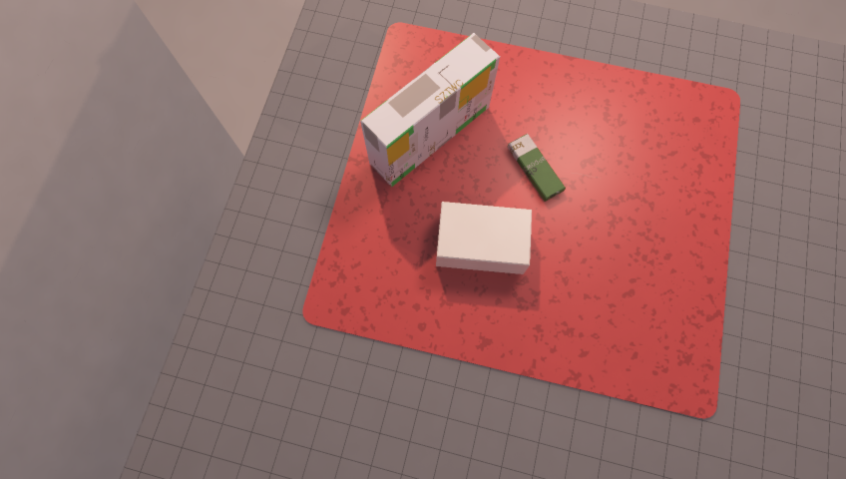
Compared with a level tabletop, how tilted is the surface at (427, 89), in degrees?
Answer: 0
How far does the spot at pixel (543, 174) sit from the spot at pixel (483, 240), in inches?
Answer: 3
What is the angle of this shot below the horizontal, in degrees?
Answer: 73
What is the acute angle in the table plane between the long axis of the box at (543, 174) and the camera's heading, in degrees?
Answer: 30
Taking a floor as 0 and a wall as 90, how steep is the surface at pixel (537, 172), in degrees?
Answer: 1
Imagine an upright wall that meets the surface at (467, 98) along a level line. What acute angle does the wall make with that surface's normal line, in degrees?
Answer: 90
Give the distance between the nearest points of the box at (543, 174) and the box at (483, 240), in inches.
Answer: 1
